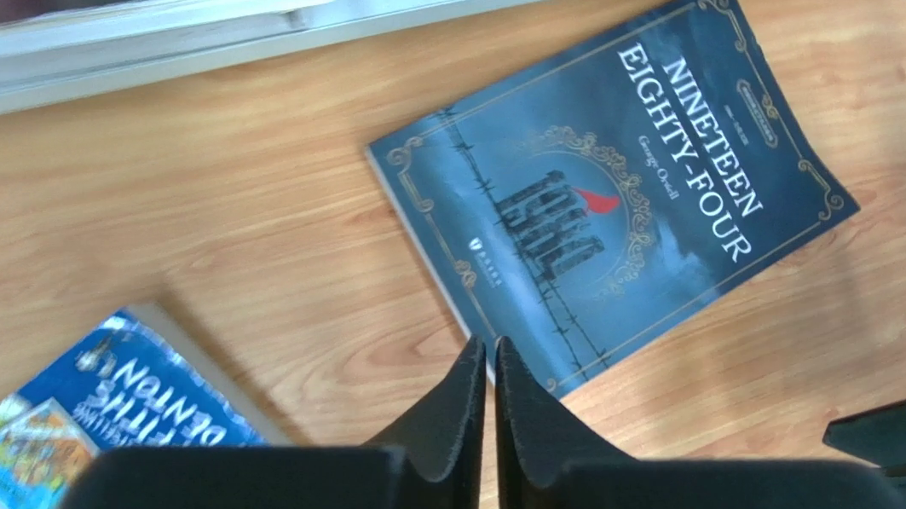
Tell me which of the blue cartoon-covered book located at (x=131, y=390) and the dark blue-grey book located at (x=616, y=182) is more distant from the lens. dark blue-grey book
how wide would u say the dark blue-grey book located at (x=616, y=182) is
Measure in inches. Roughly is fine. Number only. 6
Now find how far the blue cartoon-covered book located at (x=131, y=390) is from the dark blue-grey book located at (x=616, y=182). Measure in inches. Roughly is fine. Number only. 9
